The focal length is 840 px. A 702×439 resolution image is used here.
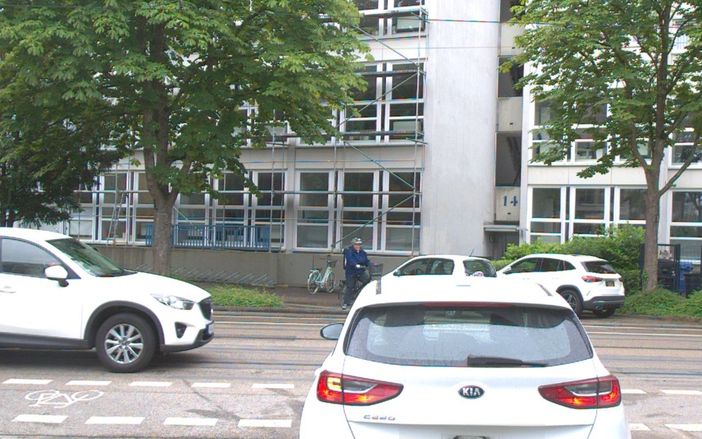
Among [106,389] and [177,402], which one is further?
[106,389]

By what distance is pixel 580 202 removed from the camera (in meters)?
39.5

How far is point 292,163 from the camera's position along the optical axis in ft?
105

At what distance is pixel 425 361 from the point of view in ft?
13.1

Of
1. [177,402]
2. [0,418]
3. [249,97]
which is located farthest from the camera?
[249,97]

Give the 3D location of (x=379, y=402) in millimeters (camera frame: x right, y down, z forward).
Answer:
(143, 856, 4121)

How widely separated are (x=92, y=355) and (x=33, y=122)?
42.6ft

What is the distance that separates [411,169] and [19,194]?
12.8m

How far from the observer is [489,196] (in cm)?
3605

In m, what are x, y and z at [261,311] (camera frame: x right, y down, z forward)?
(-2.11, 2.06, 20.05)

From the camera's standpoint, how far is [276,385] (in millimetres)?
9840

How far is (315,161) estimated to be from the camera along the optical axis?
31.6 meters

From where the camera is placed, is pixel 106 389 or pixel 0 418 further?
pixel 106 389

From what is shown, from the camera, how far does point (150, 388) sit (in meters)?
9.67

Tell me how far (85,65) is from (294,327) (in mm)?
7913

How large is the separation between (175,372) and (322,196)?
23445 mm

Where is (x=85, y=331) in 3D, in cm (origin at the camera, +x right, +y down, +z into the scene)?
(-330, 132, 1065)

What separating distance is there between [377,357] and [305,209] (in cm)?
2774

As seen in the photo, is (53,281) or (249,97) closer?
(53,281)

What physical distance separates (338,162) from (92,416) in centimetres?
2331

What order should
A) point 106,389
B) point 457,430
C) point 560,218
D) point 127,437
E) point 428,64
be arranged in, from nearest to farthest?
point 457,430
point 127,437
point 106,389
point 428,64
point 560,218

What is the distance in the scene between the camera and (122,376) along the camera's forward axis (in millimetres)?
10333

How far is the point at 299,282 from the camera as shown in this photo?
30.5m
